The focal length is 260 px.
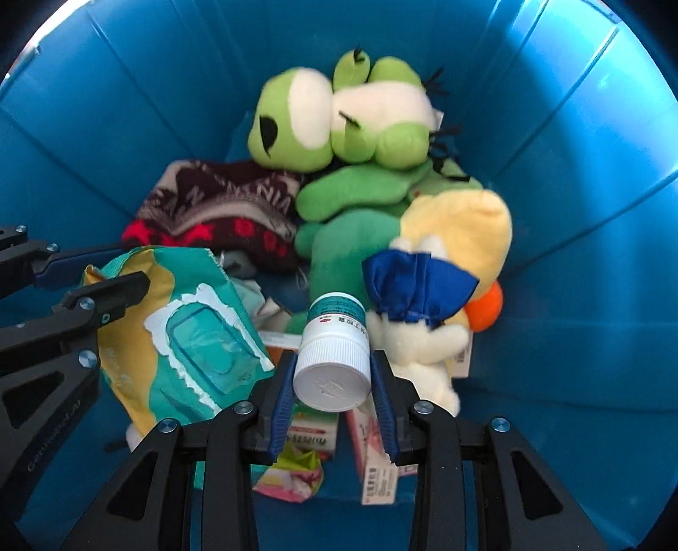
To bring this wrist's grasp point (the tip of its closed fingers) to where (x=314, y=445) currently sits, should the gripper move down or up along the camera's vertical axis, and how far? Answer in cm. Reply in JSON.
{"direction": "down", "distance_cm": 10.7}

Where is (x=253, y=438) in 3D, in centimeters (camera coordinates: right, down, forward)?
(-2.4, 4.6, 6.7)

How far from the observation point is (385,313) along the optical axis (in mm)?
144

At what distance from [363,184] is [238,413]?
21.7 centimetres

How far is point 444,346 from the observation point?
0.439ft

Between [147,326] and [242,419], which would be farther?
[147,326]

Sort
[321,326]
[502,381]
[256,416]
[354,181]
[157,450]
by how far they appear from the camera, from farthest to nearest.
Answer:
[354,181], [502,381], [321,326], [256,416], [157,450]

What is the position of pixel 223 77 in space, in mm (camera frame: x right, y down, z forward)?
(-146, -277, 239)

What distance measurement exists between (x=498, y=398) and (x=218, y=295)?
22.4cm

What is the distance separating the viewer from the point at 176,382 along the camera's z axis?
134 mm

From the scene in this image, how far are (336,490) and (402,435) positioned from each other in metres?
0.245

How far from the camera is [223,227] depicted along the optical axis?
0.676 feet

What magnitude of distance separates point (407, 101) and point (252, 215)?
190 millimetres

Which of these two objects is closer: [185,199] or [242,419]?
[242,419]

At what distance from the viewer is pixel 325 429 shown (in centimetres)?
20.6

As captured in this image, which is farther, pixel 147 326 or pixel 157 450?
pixel 147 326

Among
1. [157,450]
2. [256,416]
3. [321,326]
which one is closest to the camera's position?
[157,450]

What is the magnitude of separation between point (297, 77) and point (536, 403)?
341mm

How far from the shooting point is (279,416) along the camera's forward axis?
0.258 feet

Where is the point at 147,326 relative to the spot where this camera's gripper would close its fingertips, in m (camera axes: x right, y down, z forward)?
(-0.116, -0.012, 0.001)

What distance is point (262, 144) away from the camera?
230 millimetres

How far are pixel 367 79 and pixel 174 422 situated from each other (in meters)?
0.324

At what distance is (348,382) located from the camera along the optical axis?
4.10 inches

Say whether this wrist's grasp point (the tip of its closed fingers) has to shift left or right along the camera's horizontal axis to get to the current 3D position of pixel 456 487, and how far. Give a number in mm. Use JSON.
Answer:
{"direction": "right", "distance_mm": 28}

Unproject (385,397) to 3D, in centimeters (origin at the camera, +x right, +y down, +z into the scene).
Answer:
(1.8, 3.9, 8.5)

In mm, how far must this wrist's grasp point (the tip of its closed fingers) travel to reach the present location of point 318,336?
22

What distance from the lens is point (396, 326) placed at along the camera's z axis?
0.462 feet
